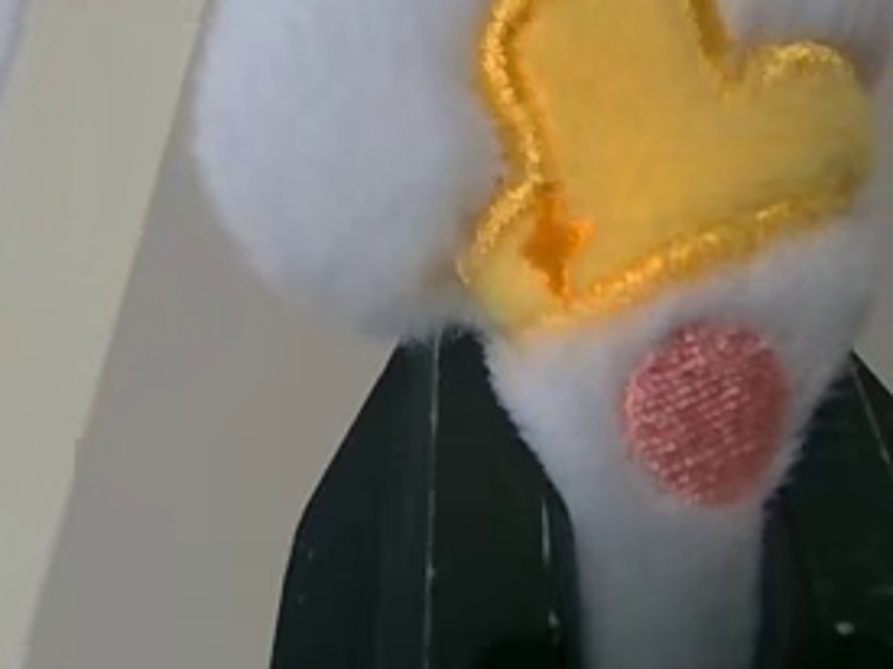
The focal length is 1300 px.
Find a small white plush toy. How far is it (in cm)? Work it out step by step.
Position in the image: (556, 79)
Edges: (198, 158), (848, 352)
Size in the image = sqrt((848 - 198)^2 + (352 - 158)^2) = 678 px
True size: about 3.8 cm
Depth = focal length * true size / size in the image = 1300 * 3.8 / 678 = 7.3 cm
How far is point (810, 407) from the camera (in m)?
0.066
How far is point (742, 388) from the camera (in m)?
0.064
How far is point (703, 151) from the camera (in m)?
0.066
